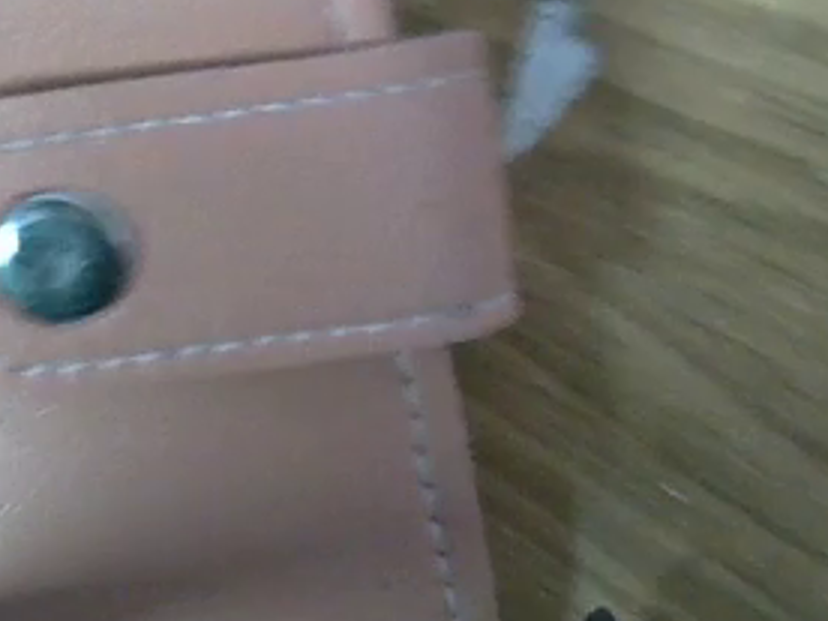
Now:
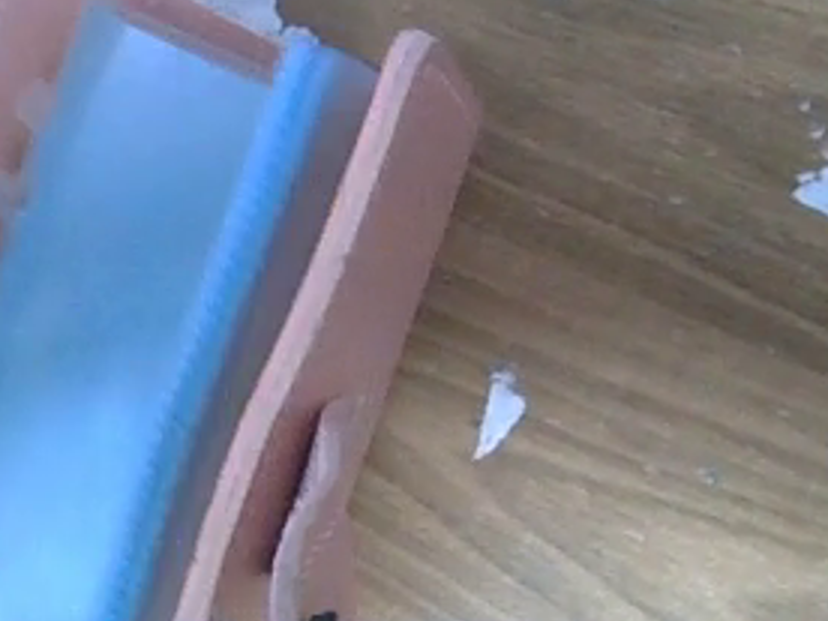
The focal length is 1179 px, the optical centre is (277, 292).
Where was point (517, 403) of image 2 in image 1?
[579, 57]
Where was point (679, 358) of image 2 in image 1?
out of view
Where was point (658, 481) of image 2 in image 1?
out of view
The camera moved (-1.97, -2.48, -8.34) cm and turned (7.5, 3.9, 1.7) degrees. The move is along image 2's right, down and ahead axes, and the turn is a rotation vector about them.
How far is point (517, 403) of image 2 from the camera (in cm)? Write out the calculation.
Match in image 1: (579, 57)
Lens distortion: small
Corrected for the turn = (579, 57) rotated by (-7.5, -3.9, -1.7) degrees = (486, 209)
Parallax in y = 209 - 403 = -194 px
Pixels from centre = 209 - 292 = -83 px
Depth = (focal length · move down - pixels from centre · move ahead) / parallax = (1179 · (-2.48) - (-83) · (-8.34)) / (-194) = (-2923.92 - 692.22) / (-194) = -3616.14 / (-194) = 18.6 cm
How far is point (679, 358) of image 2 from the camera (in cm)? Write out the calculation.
Match in image 1: out of view, so can't triangulate
Depth ≈ 17.7 cm
